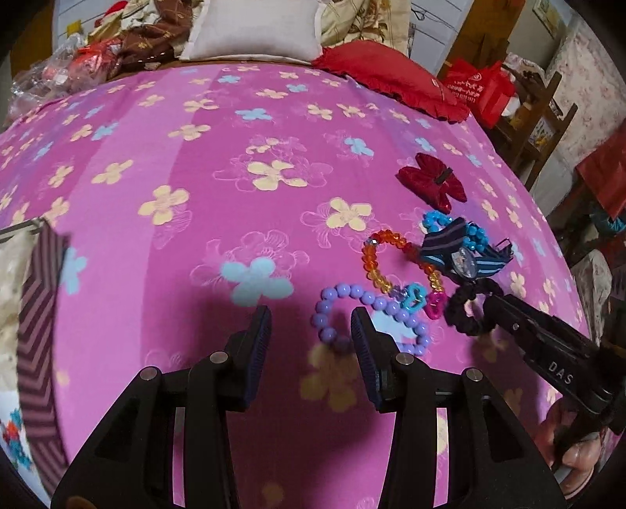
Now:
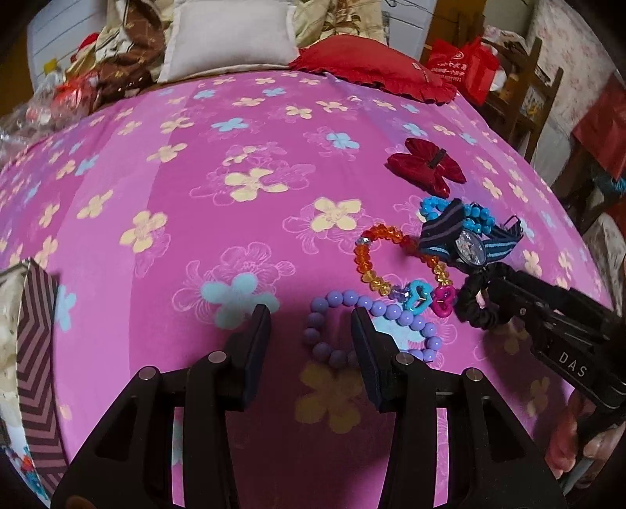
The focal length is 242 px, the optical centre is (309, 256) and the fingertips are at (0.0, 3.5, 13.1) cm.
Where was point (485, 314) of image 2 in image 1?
[470, 322]
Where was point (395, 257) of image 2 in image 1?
[397, 261]
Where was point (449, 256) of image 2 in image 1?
[444, 266]
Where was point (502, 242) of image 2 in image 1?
[492, 260]
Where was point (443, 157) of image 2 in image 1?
[449, 175]
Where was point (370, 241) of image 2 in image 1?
[377, 243]
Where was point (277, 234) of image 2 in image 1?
[294, 225]
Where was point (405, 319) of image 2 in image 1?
[402, 316]
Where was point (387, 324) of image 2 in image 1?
[385, 319]
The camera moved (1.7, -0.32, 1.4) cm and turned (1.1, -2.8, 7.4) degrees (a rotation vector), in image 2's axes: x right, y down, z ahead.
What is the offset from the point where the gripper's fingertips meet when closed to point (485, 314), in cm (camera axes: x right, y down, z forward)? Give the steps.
Same point in image 1: (470, 322)
Lens distortion: significant, but it mostly cancels in the depth
Without the rotation = (470, 322) rotated by (-1.1, 2.8, -7.4) degrees = (496, 306)
Shift in x = 496 - 485 = 11 px
Pixels from centre = 496 - 309 = 187 px
Depth = (focal length · move right - pixels from centre · move ahead) / shift = (242 · 1.7 - 187 · 1.4) / 11 = (411.4 - 261.8) / 11 = 149.6 / 11 = 13.6 cm
Right of the camera ≈ 12.6 cm
Down from the camera ≈ 4.1 cm
From the fingertips = (right, down, depth) - fingertips = (12.6, 4.1, 13.6) - (0.0, 3.5, 13.1) = (12.6, 0.6, 0.5) cm
Would closing now pinch that exact spot? no
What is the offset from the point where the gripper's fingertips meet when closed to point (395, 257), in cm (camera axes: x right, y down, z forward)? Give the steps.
Same point in image 1: (397, 261)
Lens distortion: small
Without the rotation = (397, 261) rotated by (-1.1, 2.8, -7.4) degrees = (411, 253)
Shift in x = 411 - 395 = 16 px
Pixels from centre = 411 - 309 = 102 px
Depth = (focal length · move right - pixels from centre · move ahead) / shift = (242 · 1.7 - 102 · 1.4) / 16 = (411.4 - 142.8) / 16 = 268.6 / 16 = 16.8 cm
Right of the camera ≈ 6.2 cm
Down from the camera ≈ 0.1 cm
From the fingertips = (right, down, depth) - fingertips = (6.2, 0.1, 16.8) - (0.0, 3.5, 13.1) = (6.2, -3.4, 3.7) cm
Would closing now pinch that exact spot? no
